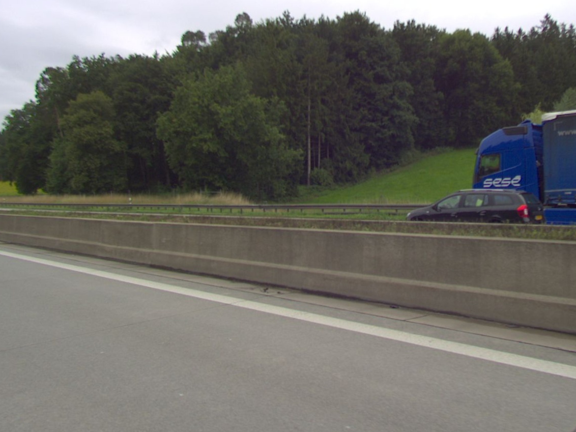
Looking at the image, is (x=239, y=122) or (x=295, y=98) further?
(x=295, y=98)

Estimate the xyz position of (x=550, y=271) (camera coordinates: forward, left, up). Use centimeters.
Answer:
(541, -293, -61)

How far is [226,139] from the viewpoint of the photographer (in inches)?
2156

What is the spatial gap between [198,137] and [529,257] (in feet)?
167

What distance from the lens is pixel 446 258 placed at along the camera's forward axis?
6.43 metres

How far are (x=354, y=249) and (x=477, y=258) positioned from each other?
199 centimetres

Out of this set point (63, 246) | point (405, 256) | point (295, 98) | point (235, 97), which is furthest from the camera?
point (295, 98)

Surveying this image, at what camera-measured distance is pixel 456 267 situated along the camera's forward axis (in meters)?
6.21

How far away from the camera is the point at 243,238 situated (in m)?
9.58

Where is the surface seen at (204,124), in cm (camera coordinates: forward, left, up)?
(5504, 873, 946)

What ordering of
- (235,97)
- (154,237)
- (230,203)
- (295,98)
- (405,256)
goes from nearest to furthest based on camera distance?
(405,256), (154,237), (230,203), (235,97), (295,98)

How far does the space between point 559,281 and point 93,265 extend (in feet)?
33.2

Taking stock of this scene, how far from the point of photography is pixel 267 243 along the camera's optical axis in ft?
29.7

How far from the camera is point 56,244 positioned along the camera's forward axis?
16256 millimetres

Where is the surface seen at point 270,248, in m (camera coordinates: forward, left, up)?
(8.98, 0.28, -0.55)

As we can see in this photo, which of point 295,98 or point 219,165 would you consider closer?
point 219,165

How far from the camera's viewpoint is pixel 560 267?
536 centimetres

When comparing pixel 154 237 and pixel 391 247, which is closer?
pixel 391 247

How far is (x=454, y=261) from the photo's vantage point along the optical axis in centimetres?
633

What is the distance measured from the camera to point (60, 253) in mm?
15861

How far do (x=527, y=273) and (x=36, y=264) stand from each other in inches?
439

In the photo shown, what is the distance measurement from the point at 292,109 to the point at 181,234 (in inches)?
2589

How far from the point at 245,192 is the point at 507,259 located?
5520 centimetres
